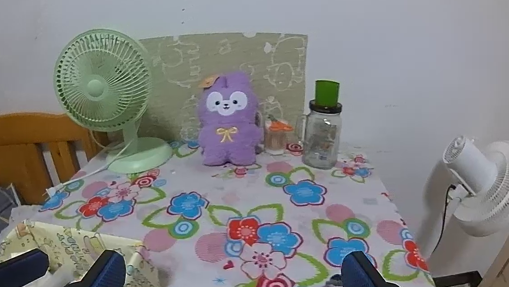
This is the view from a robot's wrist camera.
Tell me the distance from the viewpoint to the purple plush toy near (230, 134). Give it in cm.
59.2
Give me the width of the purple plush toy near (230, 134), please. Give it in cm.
12.5
